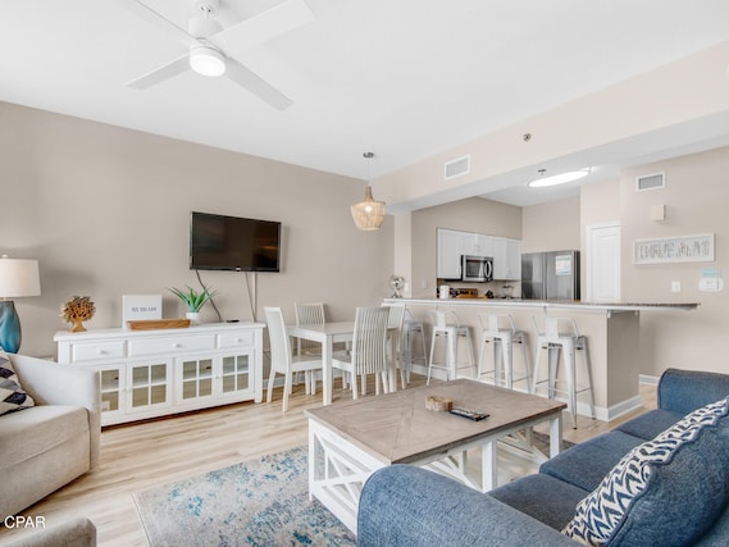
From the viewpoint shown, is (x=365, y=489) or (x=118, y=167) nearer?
(x=365, y=489)

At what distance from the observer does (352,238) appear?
5124 mm

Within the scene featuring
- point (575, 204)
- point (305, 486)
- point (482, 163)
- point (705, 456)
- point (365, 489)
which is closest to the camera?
point (705, 456)

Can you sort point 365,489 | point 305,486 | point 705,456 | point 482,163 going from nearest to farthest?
point 705,456 → point 365,489 → point 305,486 → point 482,163

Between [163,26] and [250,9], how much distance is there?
0.47m

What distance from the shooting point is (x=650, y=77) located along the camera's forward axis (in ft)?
8.70

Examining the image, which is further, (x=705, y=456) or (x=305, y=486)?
(x=305, y=486)

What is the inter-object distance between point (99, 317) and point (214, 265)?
1.11 meters

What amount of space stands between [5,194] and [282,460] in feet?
10.2

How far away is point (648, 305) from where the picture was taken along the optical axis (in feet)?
10.1

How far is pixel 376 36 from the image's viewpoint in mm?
2311

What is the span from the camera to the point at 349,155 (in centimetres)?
439

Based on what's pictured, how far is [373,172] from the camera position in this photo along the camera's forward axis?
5.05m

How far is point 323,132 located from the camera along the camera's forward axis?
3.74m

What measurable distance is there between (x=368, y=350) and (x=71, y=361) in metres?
2.41

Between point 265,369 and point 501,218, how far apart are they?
4895 millimetres

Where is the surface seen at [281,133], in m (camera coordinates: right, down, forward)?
(-0.83, -1.38, 3.76)

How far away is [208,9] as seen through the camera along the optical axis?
2015 mm

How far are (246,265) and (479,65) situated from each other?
9.71 ft

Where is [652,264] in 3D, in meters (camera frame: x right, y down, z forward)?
(3.49, -0.11, 4.63)

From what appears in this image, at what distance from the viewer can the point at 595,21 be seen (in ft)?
7.12

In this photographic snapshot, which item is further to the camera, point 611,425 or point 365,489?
point 611,425

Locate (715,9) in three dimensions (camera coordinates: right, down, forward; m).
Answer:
(1.91, -1.44, 2.08)
